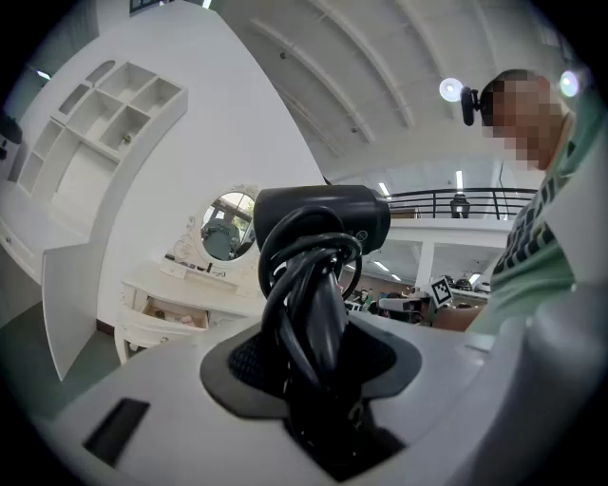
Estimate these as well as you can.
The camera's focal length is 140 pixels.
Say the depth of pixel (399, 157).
3.85 metres
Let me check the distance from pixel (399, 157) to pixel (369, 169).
1.12 metres
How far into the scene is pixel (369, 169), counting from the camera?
4.51 metres
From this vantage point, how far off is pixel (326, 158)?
5.20 metres
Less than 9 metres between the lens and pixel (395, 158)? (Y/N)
Y
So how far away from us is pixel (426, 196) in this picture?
2.83 metres
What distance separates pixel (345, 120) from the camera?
3.83 metres
